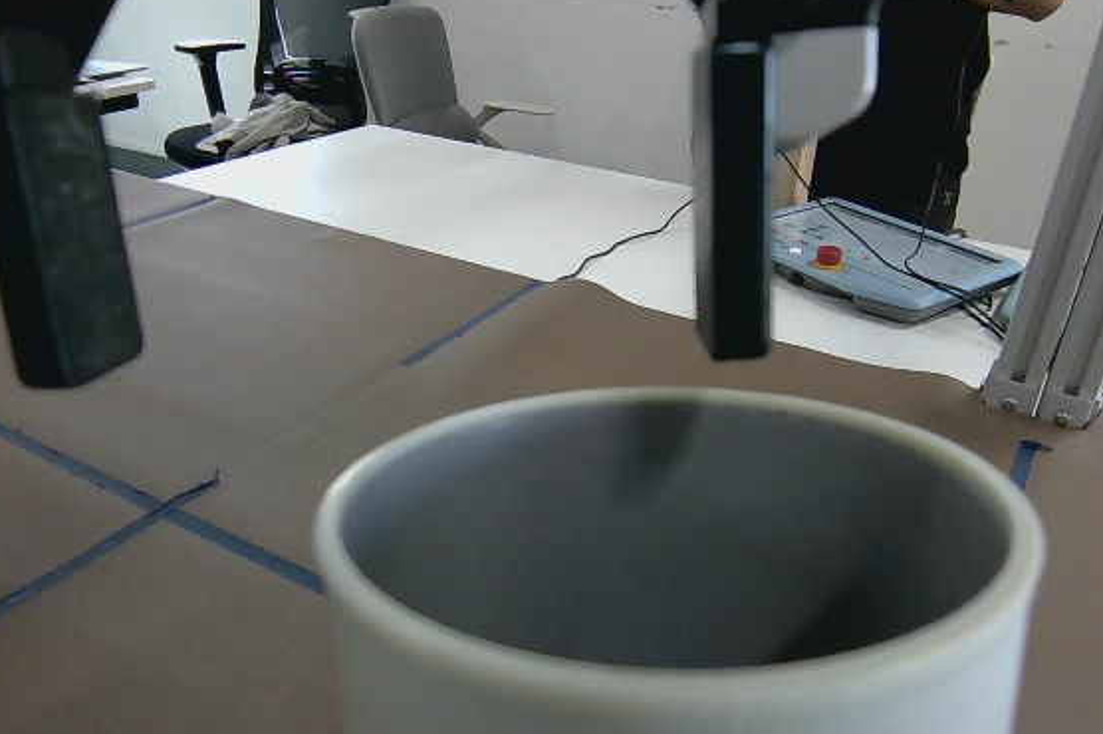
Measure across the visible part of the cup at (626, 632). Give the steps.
Real span ~ 7.6 cm
Edges: (338, 632), (1026, 632)
Apparent span = 1026 - 338 = 688 px
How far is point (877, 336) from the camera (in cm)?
96.0
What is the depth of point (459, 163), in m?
1.490
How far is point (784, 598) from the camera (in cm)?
14.5
